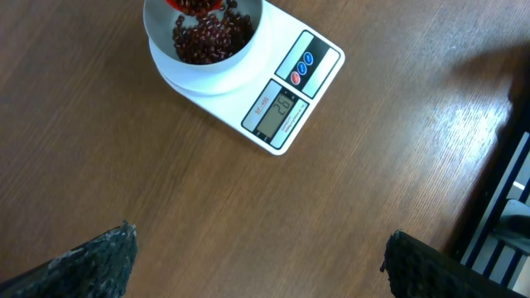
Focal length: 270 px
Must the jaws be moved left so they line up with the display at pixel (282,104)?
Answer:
no
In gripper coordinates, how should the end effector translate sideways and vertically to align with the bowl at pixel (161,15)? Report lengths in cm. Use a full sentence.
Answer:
In the gripper's frame, pointing the fingers straight at the bowl at pixel (161,15) calls for a shift of 11.2 cm to the left and 7.6 cm up.
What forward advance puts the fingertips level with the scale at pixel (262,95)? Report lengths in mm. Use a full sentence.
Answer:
In the gripper's forward direction, the gap from the tips to the scale at pixel (262,95) measures 244 mm.
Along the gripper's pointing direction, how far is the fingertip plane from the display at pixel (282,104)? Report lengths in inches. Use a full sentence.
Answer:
Along where the gripper points, the separation between its tips and the display at pixel (282,104) is 9.5 in.
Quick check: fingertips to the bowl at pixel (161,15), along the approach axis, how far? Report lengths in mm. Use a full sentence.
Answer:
The fingertips would draw even with the bowl at pixel (161,15) after a forward move of 249 mm.
